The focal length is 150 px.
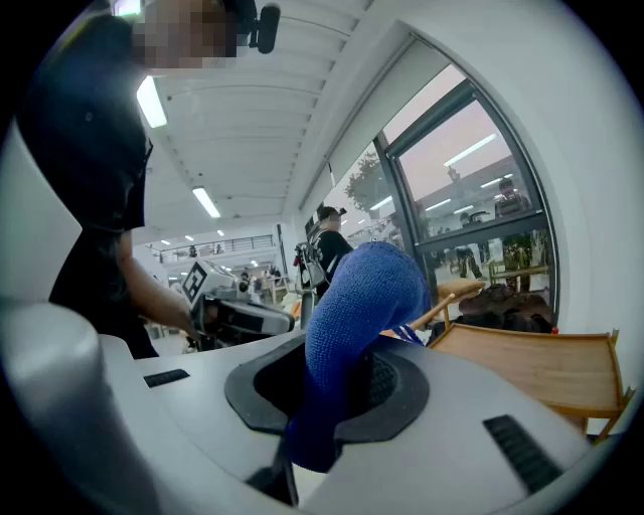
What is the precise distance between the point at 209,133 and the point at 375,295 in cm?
234.6

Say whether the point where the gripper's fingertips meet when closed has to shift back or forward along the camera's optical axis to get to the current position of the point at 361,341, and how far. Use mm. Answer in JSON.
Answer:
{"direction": "back", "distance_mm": 35}

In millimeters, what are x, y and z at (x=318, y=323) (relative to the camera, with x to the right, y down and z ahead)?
(-5, 35, 75)

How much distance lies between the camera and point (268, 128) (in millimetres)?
1486

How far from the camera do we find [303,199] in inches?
120.58

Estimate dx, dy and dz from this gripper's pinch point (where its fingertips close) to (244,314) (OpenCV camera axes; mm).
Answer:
(-97, 20, 60)

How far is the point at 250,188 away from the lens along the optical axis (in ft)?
8.517

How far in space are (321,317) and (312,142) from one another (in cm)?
223.9

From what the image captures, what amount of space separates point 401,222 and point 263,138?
198.9 centimetres

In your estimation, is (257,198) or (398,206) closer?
(398,206)

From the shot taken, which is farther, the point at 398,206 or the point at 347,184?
the point at 347,184

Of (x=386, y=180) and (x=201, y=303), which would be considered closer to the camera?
(x=201, y=303)

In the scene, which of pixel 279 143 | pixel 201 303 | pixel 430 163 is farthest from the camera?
pixel 279 143

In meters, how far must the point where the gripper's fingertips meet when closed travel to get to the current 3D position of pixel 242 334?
0.139

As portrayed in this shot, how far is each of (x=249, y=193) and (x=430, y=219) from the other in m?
3.087

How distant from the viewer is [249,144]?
1630 millimetres

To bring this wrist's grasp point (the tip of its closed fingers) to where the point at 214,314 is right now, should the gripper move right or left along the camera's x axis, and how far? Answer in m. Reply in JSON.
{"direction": "left", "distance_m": 0.147}

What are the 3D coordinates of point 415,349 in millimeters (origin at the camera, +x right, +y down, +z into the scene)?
(46, 50, 67)

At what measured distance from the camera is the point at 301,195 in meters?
2.895

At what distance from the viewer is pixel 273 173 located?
2.392 m

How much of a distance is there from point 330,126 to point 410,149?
3.205ft

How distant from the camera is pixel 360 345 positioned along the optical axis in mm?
72

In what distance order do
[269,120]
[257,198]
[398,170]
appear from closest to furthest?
[398,170] < [269,120] < [257,198]

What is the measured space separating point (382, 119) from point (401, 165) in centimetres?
44.0

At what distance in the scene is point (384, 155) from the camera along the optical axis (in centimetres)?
110.6

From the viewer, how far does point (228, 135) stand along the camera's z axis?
1371 mm

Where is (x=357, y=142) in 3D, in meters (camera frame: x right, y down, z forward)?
(0.303, -1.160, 1.327)
